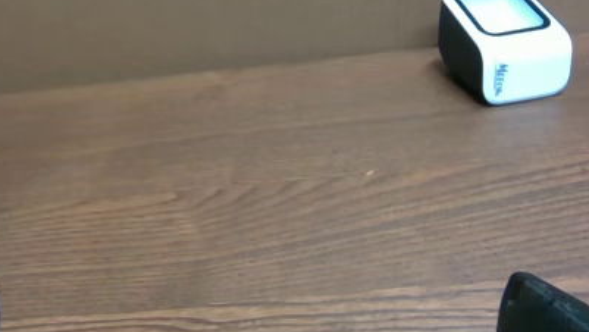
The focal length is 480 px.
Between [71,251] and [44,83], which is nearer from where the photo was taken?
[71,251]

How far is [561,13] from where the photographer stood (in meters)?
0.617

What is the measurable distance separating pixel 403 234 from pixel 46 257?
263mm

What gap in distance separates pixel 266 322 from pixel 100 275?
0.413ft

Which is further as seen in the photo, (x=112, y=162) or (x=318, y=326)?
(x=112, y=162)

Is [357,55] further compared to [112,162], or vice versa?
[357,55]

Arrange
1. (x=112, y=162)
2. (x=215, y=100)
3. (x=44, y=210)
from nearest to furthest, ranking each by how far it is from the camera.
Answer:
(x=44, y=210)
(x=112, y=162)
(x=215, y=100)

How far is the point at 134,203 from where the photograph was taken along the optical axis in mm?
394

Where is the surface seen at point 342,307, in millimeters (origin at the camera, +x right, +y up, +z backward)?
(28, -86, -302)

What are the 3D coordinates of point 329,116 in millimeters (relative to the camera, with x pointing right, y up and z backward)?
(35, 51, -493)

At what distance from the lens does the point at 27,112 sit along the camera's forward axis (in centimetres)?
55.4

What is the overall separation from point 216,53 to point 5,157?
286mm

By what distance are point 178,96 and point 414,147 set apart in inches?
11.04

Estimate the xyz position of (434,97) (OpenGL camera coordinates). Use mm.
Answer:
(143, 72, -509)

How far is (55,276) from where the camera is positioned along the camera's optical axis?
330 millimetres

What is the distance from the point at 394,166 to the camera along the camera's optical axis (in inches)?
16.40

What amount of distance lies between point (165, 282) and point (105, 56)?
402 mm

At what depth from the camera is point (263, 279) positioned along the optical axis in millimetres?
321

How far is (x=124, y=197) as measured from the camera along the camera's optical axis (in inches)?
15.83

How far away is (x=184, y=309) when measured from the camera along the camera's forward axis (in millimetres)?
304

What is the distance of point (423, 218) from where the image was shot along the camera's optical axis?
0.362 meters

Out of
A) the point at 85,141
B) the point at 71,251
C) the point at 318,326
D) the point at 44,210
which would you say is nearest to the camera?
the point at 318,326

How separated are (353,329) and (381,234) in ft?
0.270
